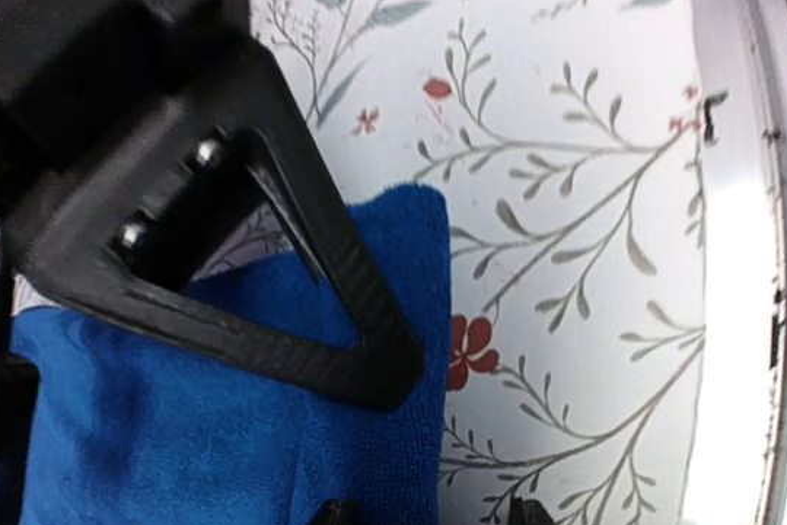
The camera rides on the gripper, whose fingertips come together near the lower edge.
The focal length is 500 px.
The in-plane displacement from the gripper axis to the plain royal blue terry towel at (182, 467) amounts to 7.7 centimetres to the left and 2.6 centimetres down.
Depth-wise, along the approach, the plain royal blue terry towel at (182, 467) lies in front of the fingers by 3.1 centimetres.
